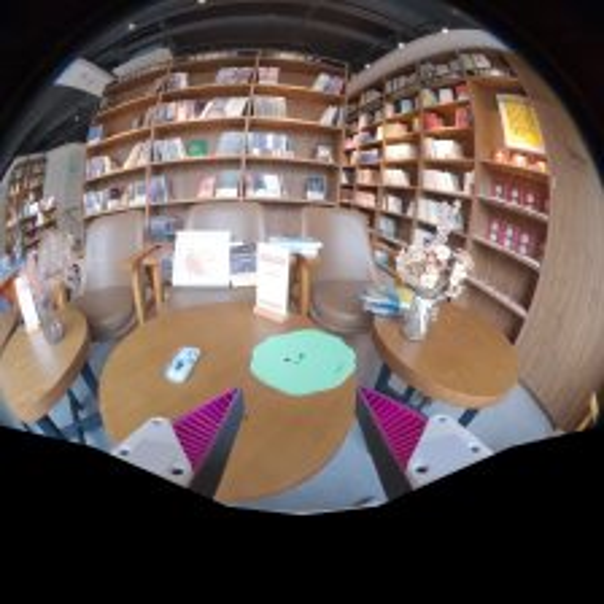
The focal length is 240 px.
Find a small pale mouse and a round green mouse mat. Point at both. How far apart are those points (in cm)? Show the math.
Small pale mouse: pixel (182, 362), depth ≈ 45.6 cm
Round green mouse mat: pixel (303, 359), depth ≈ 54.0 cm
Difference across the image ≈ 26.5 cm
Depth difference = 54.0 - 45.6 = 8.4 cm
Total distance = √(difference across the image² + depth difference²) = √(26.5² + 8.4²) = 27.8 cm
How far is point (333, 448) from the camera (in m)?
0.33
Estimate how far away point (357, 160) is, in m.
3.41
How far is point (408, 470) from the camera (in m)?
0.06
